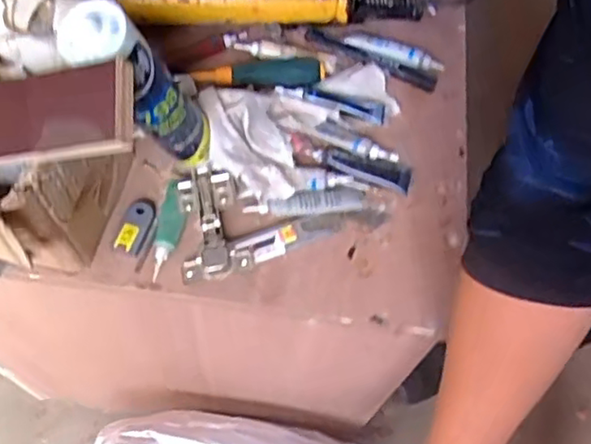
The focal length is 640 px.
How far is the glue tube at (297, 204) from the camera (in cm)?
55.8
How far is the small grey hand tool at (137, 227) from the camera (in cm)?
55.0
